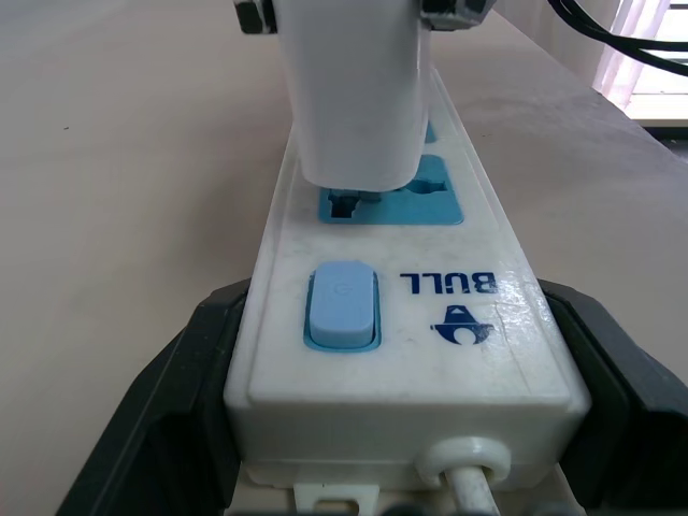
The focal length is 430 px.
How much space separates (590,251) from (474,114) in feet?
0.373

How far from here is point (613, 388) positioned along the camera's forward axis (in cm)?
6.3

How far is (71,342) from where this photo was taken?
0.366ft

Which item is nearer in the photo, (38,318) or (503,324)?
(503,324)

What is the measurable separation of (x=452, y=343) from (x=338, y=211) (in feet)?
0.140

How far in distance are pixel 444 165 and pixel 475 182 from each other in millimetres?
11

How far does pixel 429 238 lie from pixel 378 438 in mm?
43

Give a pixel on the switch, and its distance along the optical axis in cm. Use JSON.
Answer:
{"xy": [342, 306], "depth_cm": 7.3}

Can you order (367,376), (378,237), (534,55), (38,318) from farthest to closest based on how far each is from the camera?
(534,55) > (38,318) > (378,237) > (367,376)

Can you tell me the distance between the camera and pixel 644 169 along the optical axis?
185 mm

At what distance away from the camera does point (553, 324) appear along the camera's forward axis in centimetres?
7.5

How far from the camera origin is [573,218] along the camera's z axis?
156 millimetres

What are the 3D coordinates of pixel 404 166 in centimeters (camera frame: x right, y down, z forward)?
(1.2, -1.9, 8.5)

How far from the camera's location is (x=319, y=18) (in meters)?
0.063

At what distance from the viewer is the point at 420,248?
89 millimetres

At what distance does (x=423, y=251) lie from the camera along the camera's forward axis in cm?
8.9

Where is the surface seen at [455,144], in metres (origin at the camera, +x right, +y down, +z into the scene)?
(0.033, -0.034, 0.126)

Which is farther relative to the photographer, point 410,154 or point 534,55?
point 534,55
